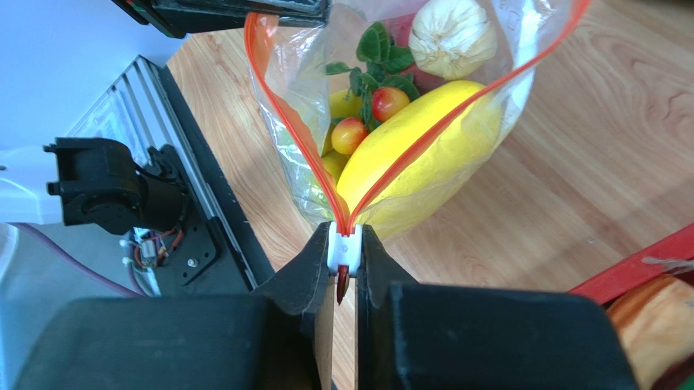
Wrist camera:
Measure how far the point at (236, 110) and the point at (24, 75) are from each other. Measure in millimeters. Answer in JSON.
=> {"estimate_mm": 371}
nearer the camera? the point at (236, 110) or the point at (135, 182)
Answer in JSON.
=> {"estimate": "point at (135, 182)"}
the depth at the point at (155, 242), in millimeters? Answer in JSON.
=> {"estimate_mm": 476}
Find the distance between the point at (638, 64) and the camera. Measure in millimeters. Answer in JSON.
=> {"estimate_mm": 279}
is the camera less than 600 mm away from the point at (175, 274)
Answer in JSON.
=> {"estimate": true}
